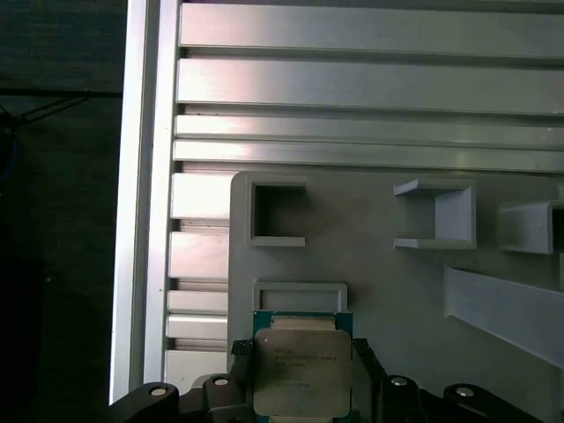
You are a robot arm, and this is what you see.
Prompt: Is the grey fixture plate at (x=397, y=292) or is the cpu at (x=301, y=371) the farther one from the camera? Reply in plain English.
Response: Looking at the grey fixture plate at (x=397, y=292) and the cpu at (x=301, y=371), the one further back is the grey fixture plate.

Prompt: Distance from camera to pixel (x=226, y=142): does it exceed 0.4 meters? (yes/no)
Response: no

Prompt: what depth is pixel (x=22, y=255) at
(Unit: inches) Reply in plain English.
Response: The camera is separated from pixel (x=22, y=255) by 41.7 inches.

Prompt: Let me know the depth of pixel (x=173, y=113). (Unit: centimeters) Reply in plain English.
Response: Relative to the camera, pixel (x=173, y=113) sits at a depth of 23.9 centimeters.

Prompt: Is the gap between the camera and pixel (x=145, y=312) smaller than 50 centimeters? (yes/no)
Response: yes

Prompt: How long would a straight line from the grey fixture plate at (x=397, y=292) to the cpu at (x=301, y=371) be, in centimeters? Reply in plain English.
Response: The grey fixture plate at (x=397, y=292) and the cpu at (x=301, y=371) are 10.1 centimeters apart.

